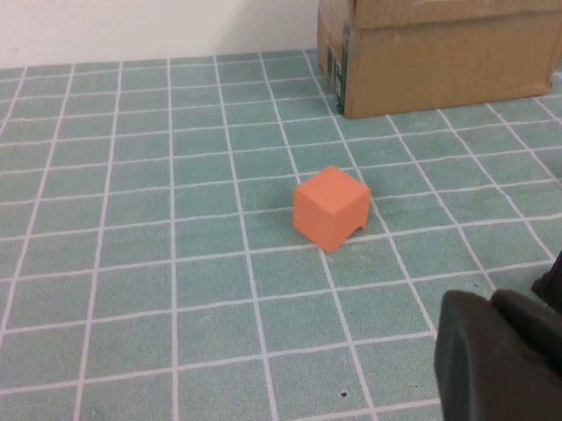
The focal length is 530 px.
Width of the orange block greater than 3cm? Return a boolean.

true

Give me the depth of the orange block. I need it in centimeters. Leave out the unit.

33.0

